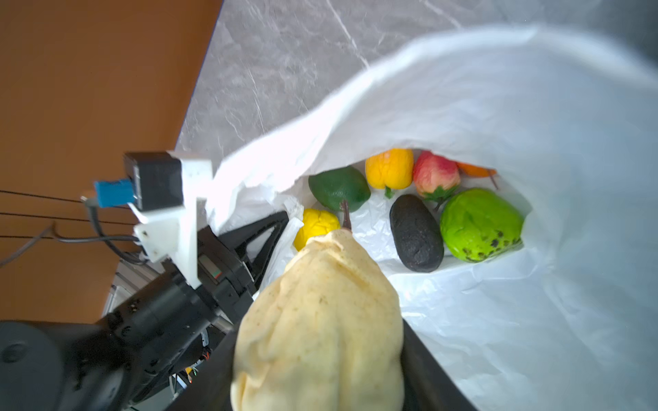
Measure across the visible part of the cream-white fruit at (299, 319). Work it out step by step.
Real span ~ 6.2 cm
Edges: (242, 319), (402, 319)
Apparent span = 402 - 242 = 160 px
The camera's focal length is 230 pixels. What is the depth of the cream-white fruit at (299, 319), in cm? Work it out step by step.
Depth = focal length * real span / apparent span = 230 * 6.2 / 160 = 8.9 cm
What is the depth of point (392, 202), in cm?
32.3
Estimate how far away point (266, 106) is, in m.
0.458
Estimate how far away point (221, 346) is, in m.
0.078
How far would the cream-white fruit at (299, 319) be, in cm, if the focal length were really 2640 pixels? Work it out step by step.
Depth = focal length * real span / apparent span = 2640 * 6.2 / 160 = 102.3 cm
